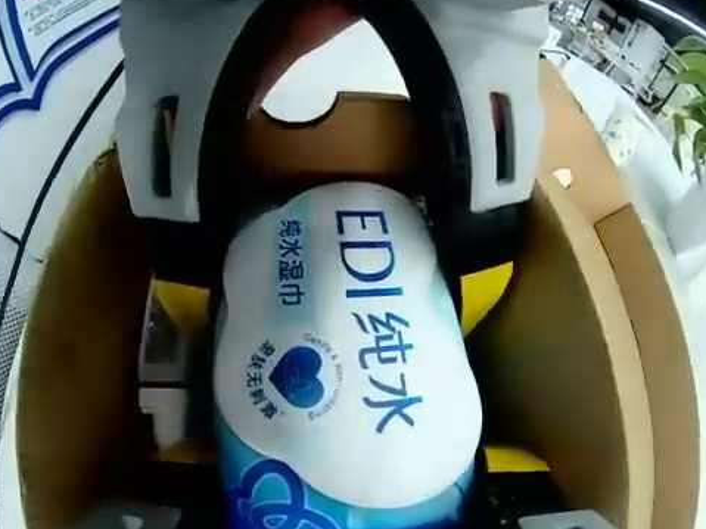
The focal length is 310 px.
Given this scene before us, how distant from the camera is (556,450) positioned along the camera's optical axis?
2.83 inches

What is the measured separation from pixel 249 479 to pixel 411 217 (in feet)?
0.30

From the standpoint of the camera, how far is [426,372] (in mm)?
74

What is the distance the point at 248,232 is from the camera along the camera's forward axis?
0.10 meters

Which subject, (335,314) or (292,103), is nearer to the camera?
(335,314)

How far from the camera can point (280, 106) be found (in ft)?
0.79

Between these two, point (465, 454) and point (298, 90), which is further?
point (298, 90)

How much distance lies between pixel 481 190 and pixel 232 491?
0.330ft

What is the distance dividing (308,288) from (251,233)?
28 mm

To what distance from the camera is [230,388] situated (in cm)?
7.0

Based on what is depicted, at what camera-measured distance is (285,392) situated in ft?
0.22

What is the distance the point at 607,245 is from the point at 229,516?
0.26 meters

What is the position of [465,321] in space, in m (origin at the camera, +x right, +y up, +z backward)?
(0.041, -0.021, -0.108)

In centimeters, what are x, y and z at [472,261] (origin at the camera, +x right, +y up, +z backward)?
(3.7, 0.1, -9.1)

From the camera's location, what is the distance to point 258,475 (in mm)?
58

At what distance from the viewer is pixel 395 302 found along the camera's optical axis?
83 mm

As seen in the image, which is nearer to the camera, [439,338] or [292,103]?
[439,338]

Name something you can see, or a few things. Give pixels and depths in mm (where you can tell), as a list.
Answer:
- soft blue-and-white wet wipes pack [342,347]: 74 mm
- open shoe box [571,332]
